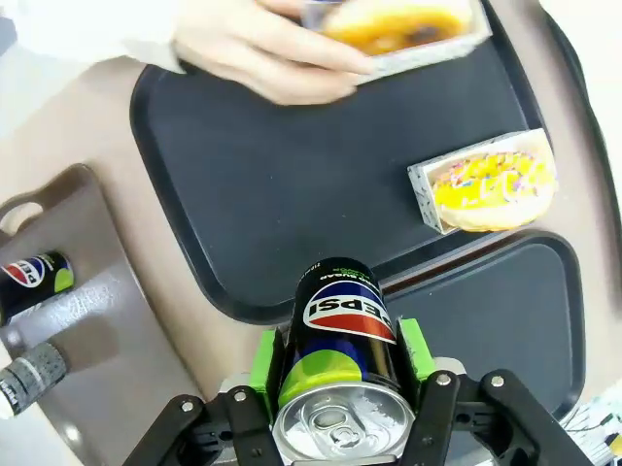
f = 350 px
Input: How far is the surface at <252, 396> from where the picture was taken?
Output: 10.1 cm.
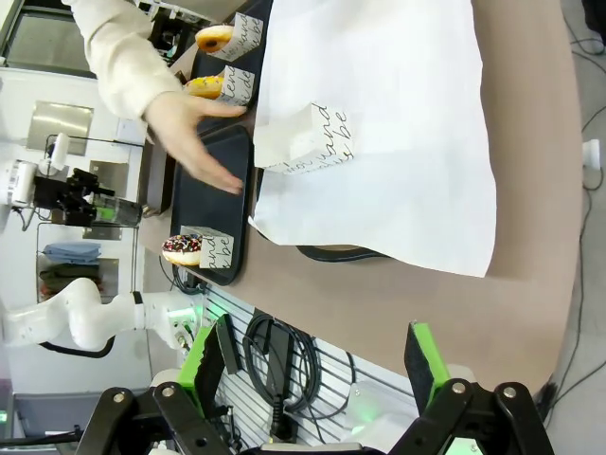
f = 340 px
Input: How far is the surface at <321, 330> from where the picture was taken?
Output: 38.8 cm.
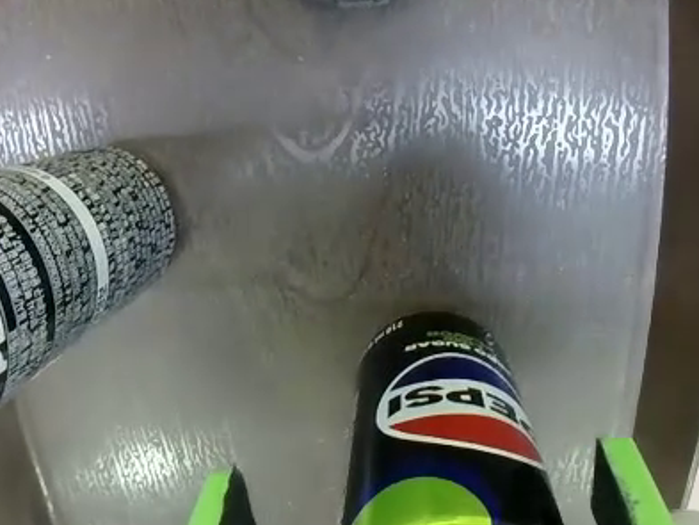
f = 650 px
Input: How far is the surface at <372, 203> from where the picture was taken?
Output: 20.7 cm.
